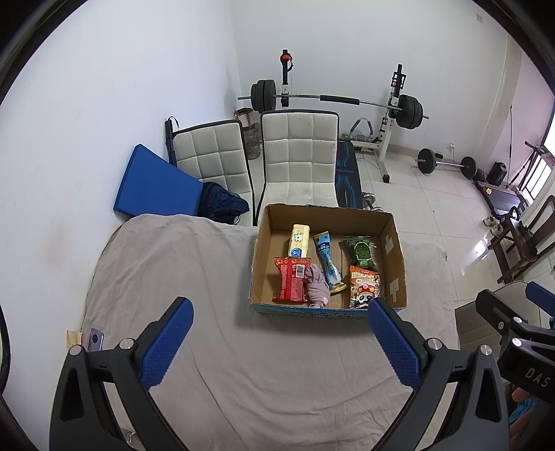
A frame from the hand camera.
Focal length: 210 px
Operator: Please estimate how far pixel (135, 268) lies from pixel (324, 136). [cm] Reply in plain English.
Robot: Estimated: 98.6 cm.
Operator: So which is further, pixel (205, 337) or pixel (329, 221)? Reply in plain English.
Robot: Probably pixel (329, 221).
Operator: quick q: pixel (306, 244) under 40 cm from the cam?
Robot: Nope
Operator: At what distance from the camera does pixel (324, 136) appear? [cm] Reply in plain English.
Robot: That's 96.9 cm.
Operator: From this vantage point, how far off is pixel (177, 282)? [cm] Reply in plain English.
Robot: Around 52.2 cm.
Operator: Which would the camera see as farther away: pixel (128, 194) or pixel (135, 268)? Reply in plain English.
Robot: The farther one is pixel (128, 194).
